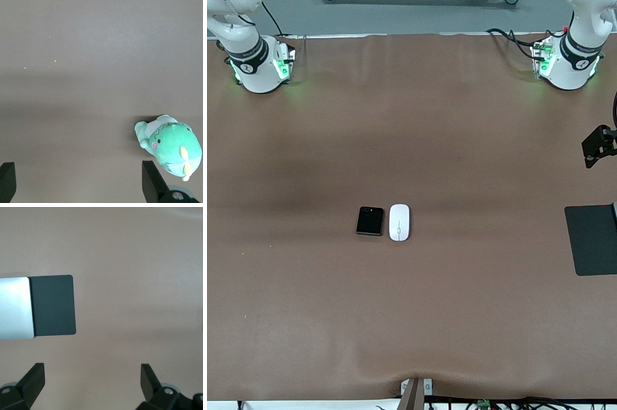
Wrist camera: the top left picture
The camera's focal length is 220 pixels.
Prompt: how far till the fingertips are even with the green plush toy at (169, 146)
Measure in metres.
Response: Along the tool axis, the green plush toy at (169, 146) sits beyond the tool tip by 0.259 m.

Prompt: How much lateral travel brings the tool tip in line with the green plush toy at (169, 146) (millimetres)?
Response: Seen from the wrist camera, the green plush toy at (169, 146) is offset from the fingertips by 167 mm to the right.

